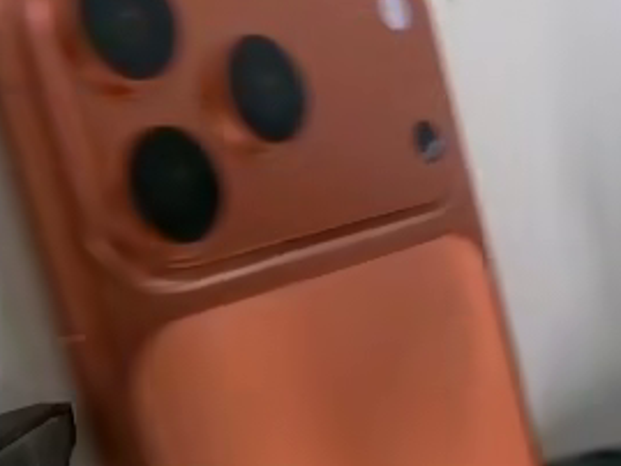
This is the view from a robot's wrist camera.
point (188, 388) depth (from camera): 9.8 cm
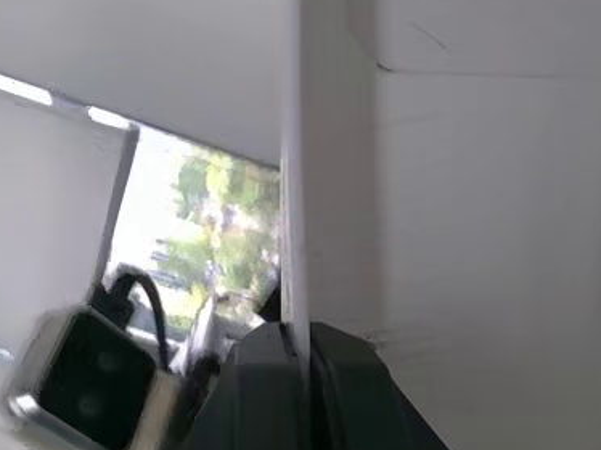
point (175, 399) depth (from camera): 22.1 cm
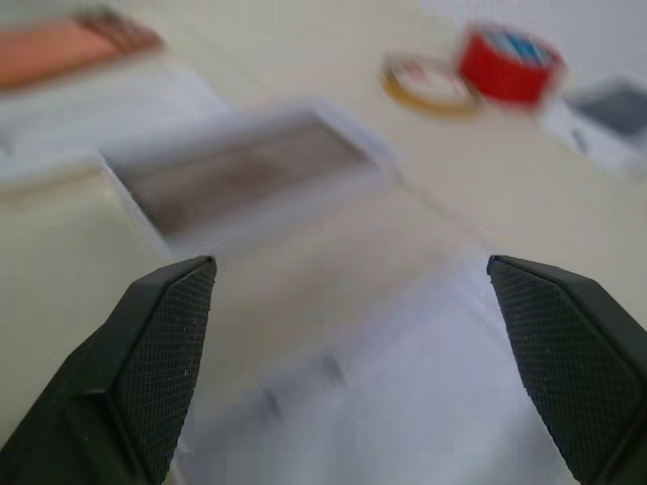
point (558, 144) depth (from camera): 40.6 cm
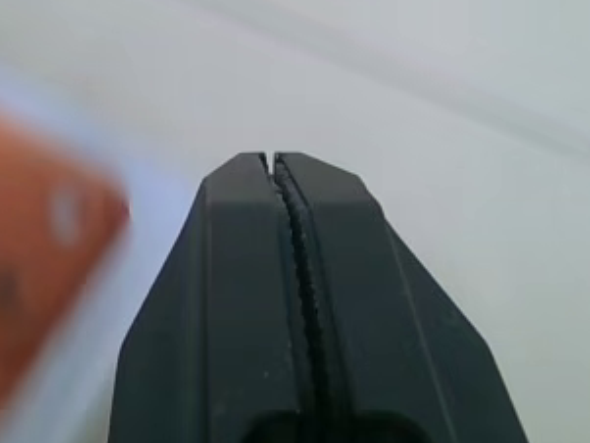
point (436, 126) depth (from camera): 23.8 cm
